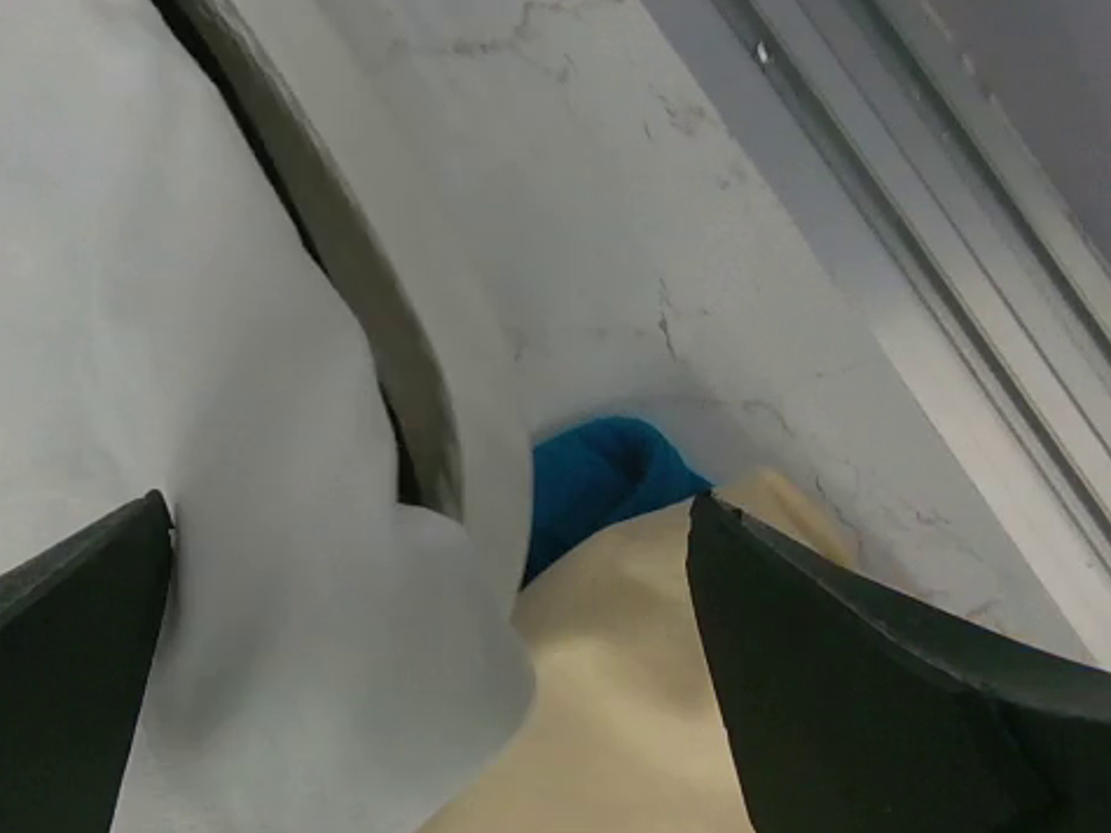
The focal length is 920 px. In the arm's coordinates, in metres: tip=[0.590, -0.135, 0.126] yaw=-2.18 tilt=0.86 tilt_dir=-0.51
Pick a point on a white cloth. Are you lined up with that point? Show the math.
White cloth: pixel (12, 295)
Spot straight below the gripper: (425, 520)
Error right in the image ~ -0.098 m
Error up in the image ~ 0.043 m
Image right, in the arm's axes = (cos(yaw), sin(yaw)) = (cos(-2.18), sin(-2.18)) = (-0.572, -0.820)
Image up, in the arm's axes = (-sin(yaw), cos(yaw)) = (0.820, -0.572)
Move = error right * image right + error up * image up = -0.098 * (-0.572, -0.820) + 0.043 * (0.820, -0.572) = (0.091, 0.056) m
New position = tip + move = (0.590, -0.135) + (0.091, 0.056) = (0.681, -0.079) m
Length of the move = sqrt(0.091**2 + 0.056**2) = 0.107 m
Lined up (within 0.02 m)? 0.107 >= 0.02, so no
